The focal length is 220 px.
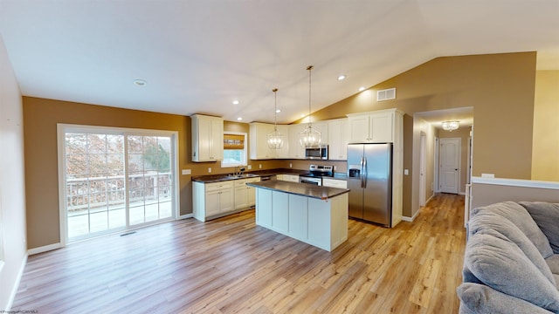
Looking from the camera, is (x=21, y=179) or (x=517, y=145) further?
(x=517, y=145)

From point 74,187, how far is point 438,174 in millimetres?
10134

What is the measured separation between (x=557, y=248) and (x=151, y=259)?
4.85m

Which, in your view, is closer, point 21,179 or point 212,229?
point 21,179

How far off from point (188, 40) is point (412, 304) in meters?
3.82

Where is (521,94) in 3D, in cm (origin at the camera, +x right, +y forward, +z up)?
(407, 370, 105)

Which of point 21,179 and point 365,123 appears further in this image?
point 365,123

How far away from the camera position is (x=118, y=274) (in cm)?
283

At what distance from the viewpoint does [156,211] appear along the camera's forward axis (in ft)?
15.6

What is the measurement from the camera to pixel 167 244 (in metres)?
3.68

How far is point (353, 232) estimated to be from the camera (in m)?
4.19

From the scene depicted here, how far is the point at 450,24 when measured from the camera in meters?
3.07

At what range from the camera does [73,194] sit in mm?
3814

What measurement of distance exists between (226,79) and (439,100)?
4.18m

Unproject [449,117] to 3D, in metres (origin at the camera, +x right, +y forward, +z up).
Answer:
(4.02, 5.20, 0.94)

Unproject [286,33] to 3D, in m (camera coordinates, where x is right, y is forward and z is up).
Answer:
(0.10, 2.81, 1.58)

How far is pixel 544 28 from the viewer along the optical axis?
2.89m

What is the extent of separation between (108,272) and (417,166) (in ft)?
20.2

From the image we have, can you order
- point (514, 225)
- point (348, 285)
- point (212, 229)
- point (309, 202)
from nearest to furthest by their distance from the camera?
point (514, 225), point (348, 285), point (309, 202), point (212, 229)

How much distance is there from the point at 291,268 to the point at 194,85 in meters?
3.25

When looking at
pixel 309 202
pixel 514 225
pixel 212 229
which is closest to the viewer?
pixel 514 225

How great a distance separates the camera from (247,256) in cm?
328

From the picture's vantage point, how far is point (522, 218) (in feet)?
7.30
